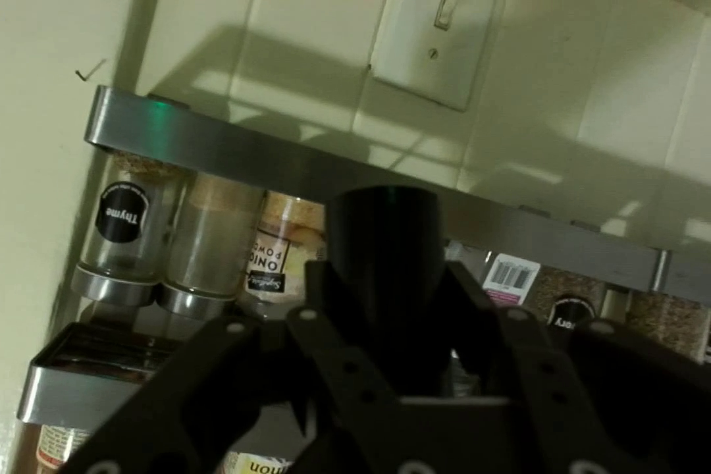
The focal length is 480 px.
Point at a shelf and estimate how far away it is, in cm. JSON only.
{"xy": [237, 150], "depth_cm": 21.4}
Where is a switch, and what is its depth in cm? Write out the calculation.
Pixel: (434, 46)
Opposite edges: (378, 27), (481, 57)
Span in pixels = √((481 − 378)² + (57 − 27)²) = 107 px
True span ≈ 7.5 cm
Depth = focal length × true span / span in pixels = 480 × 7.5 / 107 = 33.6 cm
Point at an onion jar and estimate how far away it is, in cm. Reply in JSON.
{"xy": [280, 256], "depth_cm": 26.1}
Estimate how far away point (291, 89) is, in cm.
30.3
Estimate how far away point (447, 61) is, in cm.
32.2
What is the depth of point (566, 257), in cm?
25.7
